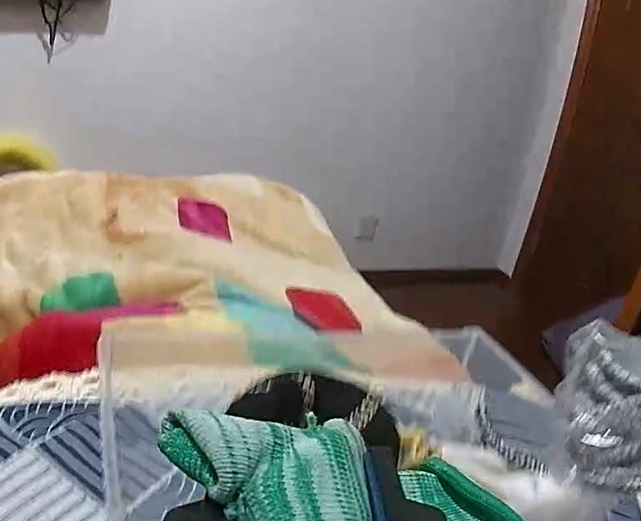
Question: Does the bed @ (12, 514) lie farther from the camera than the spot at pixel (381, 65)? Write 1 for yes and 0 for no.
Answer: 0

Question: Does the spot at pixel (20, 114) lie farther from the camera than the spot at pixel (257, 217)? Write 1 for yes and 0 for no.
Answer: 1

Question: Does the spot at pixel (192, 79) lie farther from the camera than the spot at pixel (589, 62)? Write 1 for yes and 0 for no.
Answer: 0

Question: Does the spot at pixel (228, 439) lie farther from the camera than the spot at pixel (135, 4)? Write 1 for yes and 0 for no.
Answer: 0

